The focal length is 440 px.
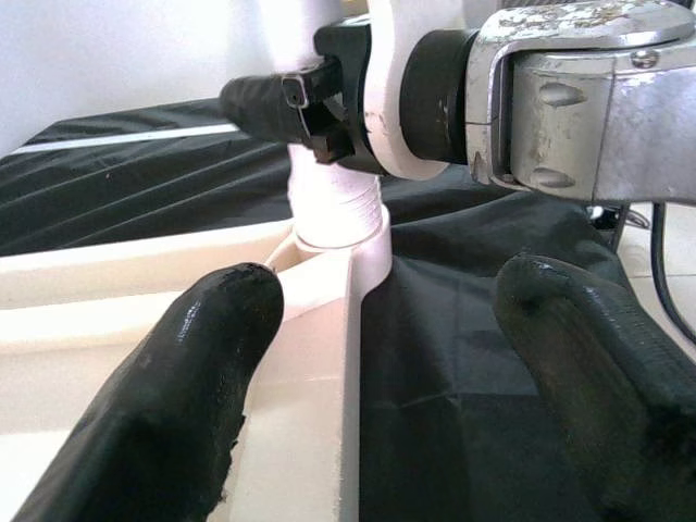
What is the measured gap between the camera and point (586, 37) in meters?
0.104

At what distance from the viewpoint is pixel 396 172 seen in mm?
162

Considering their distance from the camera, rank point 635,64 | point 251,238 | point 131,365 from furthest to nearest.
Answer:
point 251,238 > point 635,64 > point 131,365

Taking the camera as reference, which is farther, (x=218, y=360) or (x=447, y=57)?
(x=447, y=57)

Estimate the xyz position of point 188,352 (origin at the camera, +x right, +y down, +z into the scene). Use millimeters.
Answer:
(-24, 14, 66)

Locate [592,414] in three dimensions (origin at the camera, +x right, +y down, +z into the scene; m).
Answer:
(0.036, 0.023, 0.067)

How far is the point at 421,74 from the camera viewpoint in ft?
0.455

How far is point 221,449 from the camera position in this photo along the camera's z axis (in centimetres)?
6.8

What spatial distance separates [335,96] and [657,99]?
0.329 ft

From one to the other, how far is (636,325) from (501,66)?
8.2 centimetres

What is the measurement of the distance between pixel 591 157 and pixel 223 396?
0.336ft

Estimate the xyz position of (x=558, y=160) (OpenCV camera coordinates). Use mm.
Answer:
(55, -27, 117)

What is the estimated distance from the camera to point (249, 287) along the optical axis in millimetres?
84

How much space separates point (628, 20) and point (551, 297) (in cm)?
7.7

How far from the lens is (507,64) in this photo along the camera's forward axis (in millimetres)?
118

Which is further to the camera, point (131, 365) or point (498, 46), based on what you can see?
point (498, 46)

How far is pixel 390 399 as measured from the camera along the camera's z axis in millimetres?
232

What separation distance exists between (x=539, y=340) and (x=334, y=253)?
0.187 meters

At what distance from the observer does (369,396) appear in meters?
0.234

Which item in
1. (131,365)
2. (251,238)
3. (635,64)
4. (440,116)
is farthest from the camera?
(251,238)

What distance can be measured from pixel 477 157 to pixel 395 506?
0.150 meters

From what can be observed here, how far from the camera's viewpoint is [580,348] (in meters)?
0.070
